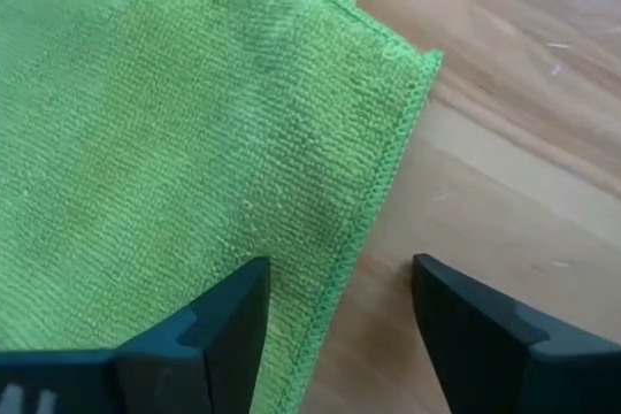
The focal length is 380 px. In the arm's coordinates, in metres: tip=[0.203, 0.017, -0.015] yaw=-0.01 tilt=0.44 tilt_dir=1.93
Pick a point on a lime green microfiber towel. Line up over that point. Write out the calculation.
Lime green microfiber towel: pixel (171, 132)
Where the gripper would land: (343, 271)
Gap right in the picture ≈ -0.054 m
Gap up in the picture ≈ 0.041 m
Picture right, in the arm's axes = (cos(yaw), sin(yaw)) = (cos(-0.01), sin(-0.01)) = (1.000, -0.010)
Picture up, in the arm's axes = (-sin(yaw), cos(yaw)) = (0.010, 1.000)
Move = gap right · picture right + gap up · picture up = -0.054 · (1.000, -0.010) + 0.041 · (0.010, 1.000) = (-0.054, 0.042) m
Target = tip + move = (0.203, 0.017) + (-0.054, 0.042) = (0.149, 0.059) m
Length of the move = √((-0.054)² + 0.042²) = 0.068 m
Lined up to begin with (within 0.02 m)? 0.068 ≥ 0.02, so no
